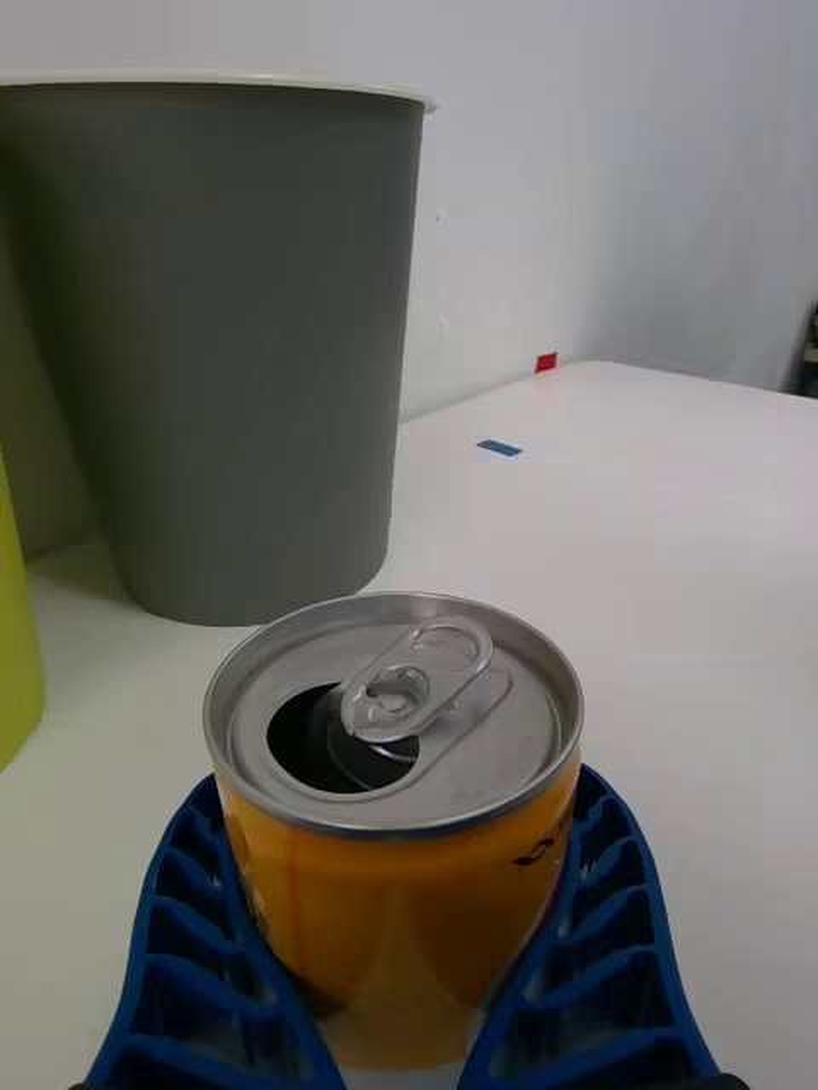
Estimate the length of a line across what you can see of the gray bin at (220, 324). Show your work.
True size ≈ 22.8 cm
Edges: (196, 622), (212, 84)
Size in the image = √((212 - 196)² + (622 - 84)²) = 538 px
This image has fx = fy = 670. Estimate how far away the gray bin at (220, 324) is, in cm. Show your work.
Distance from the camera = focal length × true size / size in the image = 670 × 22.8 / 538 = 28.4 cm
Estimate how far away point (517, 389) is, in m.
0.703
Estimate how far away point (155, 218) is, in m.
0.233
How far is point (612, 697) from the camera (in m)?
0.293
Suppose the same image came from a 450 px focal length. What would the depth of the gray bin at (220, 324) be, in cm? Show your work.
Distance from the camera = focal length × true size / size in the image = 450 × 22.8 / 538 = 19.1 cm
